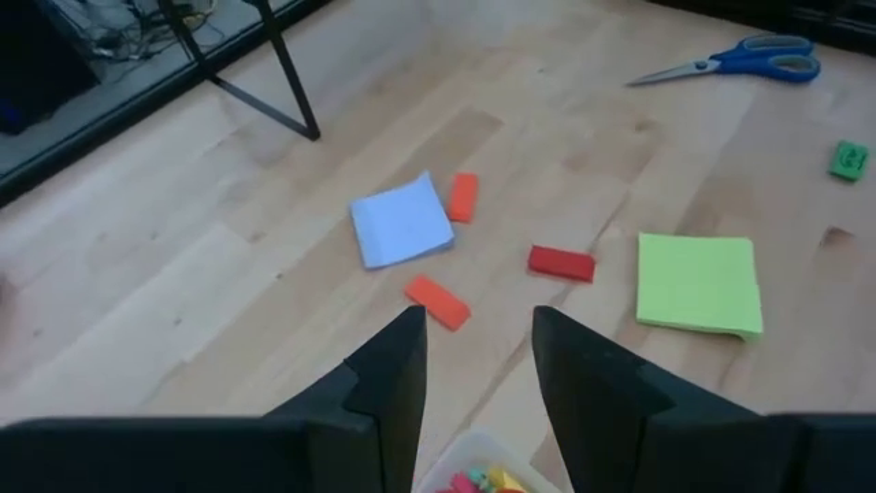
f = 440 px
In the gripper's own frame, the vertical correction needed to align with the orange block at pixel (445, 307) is 10 cm down.
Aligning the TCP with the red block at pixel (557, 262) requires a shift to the right.
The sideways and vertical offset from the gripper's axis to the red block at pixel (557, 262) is 8 cm right and 7 cm down.
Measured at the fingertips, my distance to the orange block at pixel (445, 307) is 22 cm.
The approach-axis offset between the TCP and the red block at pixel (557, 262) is 22 cm.
